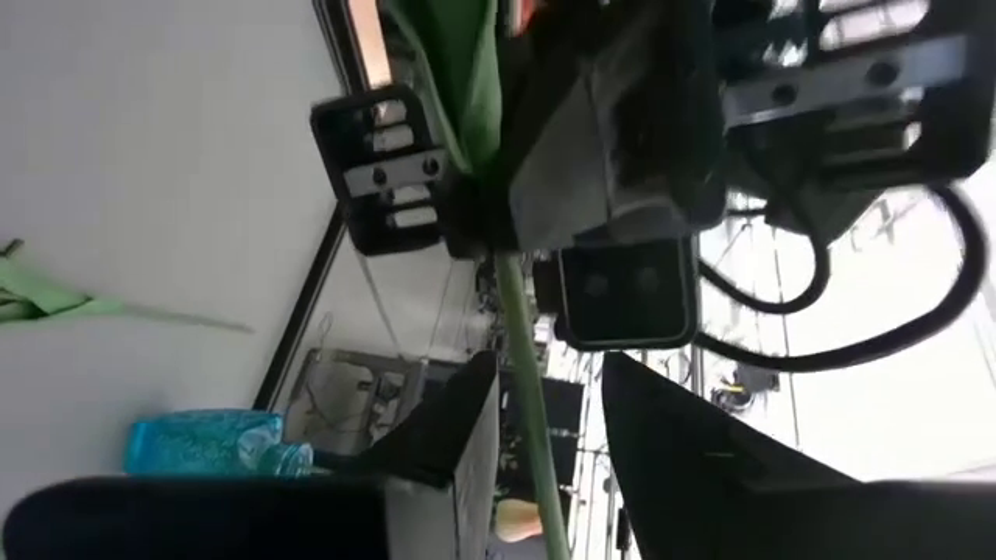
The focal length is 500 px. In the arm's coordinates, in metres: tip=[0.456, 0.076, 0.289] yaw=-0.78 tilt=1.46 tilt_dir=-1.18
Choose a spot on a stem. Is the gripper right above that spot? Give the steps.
Stem: at (526, 366)
Where the gripper would land: left of the image
Error right in the image ≈ -0.010 m, ignoring height (the point only appears right of the landing spot because of the viewpoint)
Error up in the image ≈ 0.013 m
Image right, in the arm's axes = (cos(yaw), sin(yaw)) = (cos(-0.78), sin(-0.78)) = (0.711, -0.703)
Image up, in the arm's axes = (-sin(yaw), cos(yaw)) = (0.703, 0.711)
Move = error right × image right + error up × image up = -0.010 × (0.711, -0.703) + 0.013 × (0.703, 0.711) = (0.002, 0.016) m
Goal = tip + move = (0.456, 0.076) + (0.002, 0.016) = (0.458, 0.092) m
Length of the move = √(0.002² + 0.016²) = 0.016 m
Lined up (within 0.02 m)? 0.016 < 0.02, so yes
